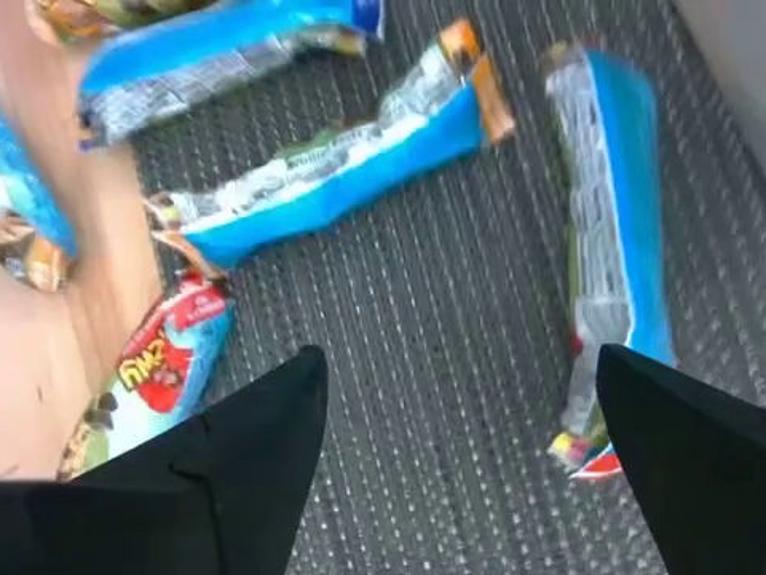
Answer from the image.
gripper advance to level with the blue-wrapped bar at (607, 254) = 48 mm
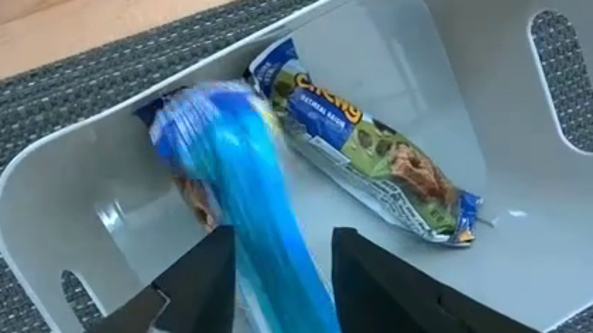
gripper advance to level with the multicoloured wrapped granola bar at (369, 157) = 86 mm
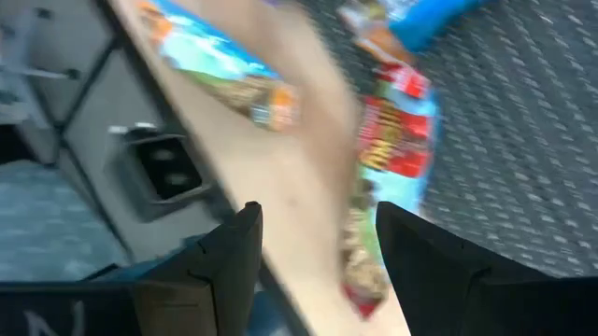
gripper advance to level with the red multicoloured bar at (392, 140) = 39 mm
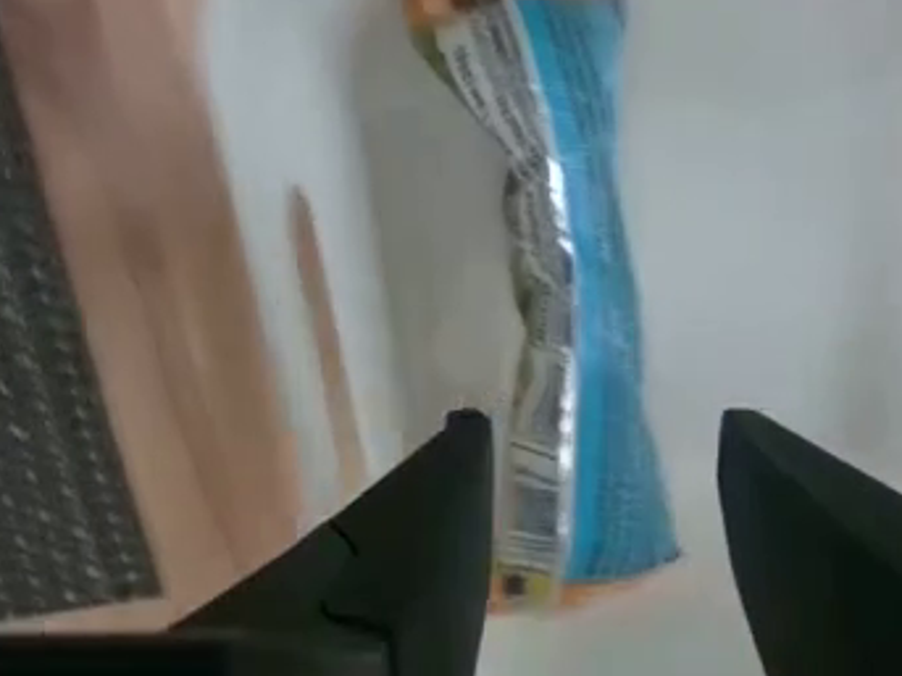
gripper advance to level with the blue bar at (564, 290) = 51 mm
